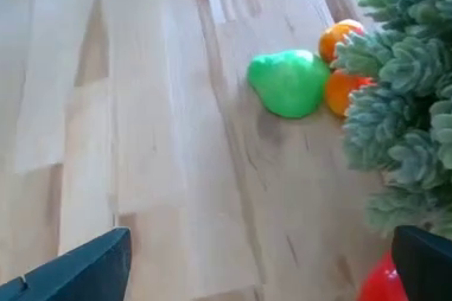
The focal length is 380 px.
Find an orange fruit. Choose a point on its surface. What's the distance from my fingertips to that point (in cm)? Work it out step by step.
Where the fingertips would meet: at (270, 239), depth ≈ 10.9 cm
Orange fruit: at (332, 32), depth ≈ 24.3 cm
Forward = object depth − fingertip depth = 24.3 − 10.9 = 13.4 cm
Right of the fingertips ≈ 5.2 cm
Down from the fingertips ≈ -10.8 cm
Distance = √(forward² + right² + down²) = √(13.4² + 5.2² + (-10.8)²) = 18.0 cm
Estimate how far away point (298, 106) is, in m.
0.242
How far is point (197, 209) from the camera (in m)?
0.239
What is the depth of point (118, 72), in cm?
31.2
